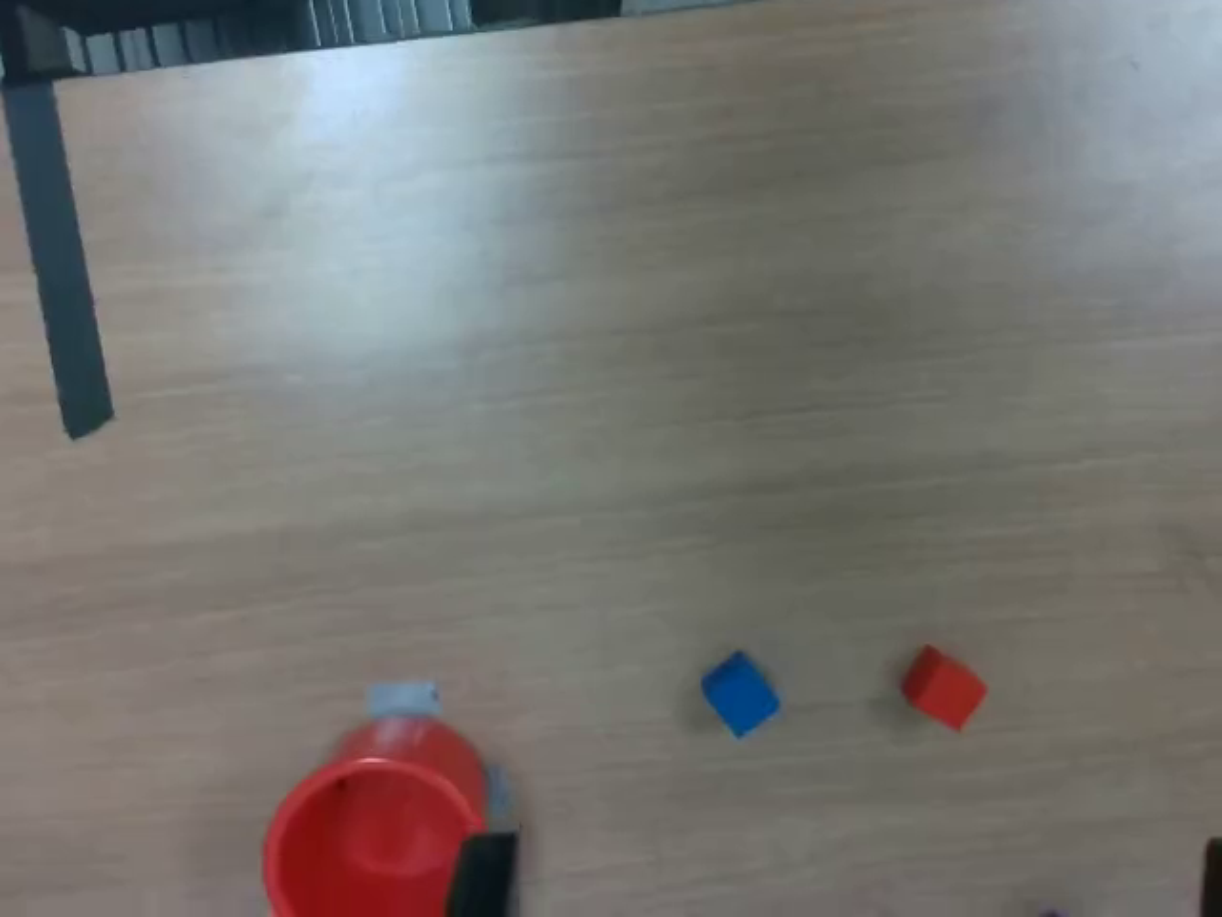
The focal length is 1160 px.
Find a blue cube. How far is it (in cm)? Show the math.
Pixel: (736, 686)
Edges: (718, 665), (760, 722)
Size in the image = sqrt((760 - 718)^2 + (722 - 665)^2) = 71 px
True size: about 3.2 cm
Distance = focal length * true size / size in the image = 1160 * 3.2 / 71 = 52.3 cm
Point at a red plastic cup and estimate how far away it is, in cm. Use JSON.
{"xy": [367, 835], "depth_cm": 56.1}
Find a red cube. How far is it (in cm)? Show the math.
Pixel: (944, 688)
Edges: (928, 713), (958, 664)
Size in the image = sqrt((958 - 928)^2 + (713 - 664)^2) = 57 px
True size: about 2.6 cm
Distance = focal length * true size / size in the image = 1160 * 2.6 / 57 = 52.9 cm
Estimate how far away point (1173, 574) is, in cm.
55.8
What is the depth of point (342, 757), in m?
0.49
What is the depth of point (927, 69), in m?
0.52
